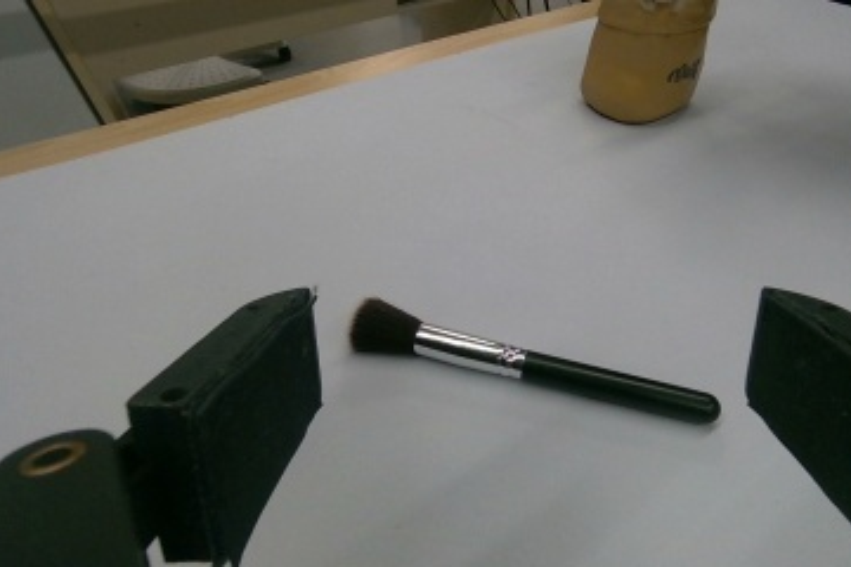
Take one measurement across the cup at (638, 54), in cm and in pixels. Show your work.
Real size ≈ 7.6 cm
Edge pixels: (589, 43), (700, 69)
Size in pixels = √((700 − 589)² + (69 − 43)²) = 114 px
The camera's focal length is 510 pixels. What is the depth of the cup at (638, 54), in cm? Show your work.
Depth = focal length × real size / size in pixels = 510 × 7.6 / 114 = 34.0 cm
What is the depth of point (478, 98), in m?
0.392
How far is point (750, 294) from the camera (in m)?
0.237
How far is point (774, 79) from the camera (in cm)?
40.5
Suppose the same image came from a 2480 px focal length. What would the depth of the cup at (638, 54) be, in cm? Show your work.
Depth = focal length × real size / size in pixels = 2480 × 7.6 / 114 = 165.3 cm
